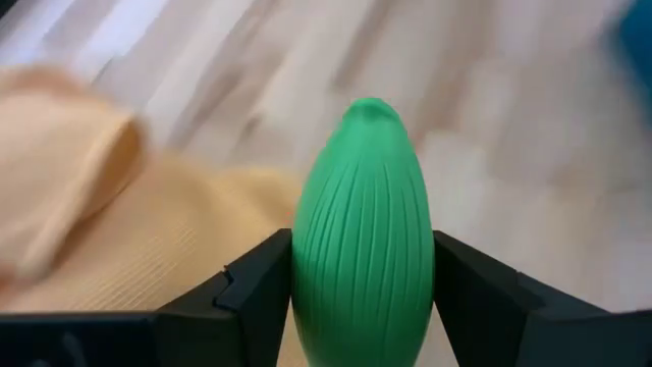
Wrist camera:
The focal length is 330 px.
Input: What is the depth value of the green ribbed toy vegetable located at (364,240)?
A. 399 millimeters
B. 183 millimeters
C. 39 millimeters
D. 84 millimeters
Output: D
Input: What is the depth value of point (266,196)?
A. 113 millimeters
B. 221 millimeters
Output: B
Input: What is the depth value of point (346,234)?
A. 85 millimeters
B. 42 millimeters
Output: A
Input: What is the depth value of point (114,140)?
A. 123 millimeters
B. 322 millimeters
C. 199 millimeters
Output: C
